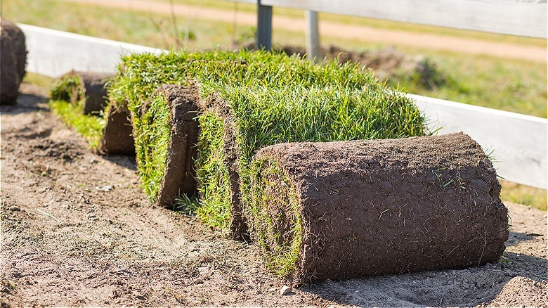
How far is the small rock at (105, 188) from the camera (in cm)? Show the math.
Edge pixels: (95, 189), (113, 187)
Physical size ≈ 12.4 cm
Apparent size = √((113 - 95)² + (189 - 187)²) = 18 px
Focal length ≈ 680 px
Depth = focal length · physical size / apparent size = 680 · 12.4 / 18 = 468.4 cm
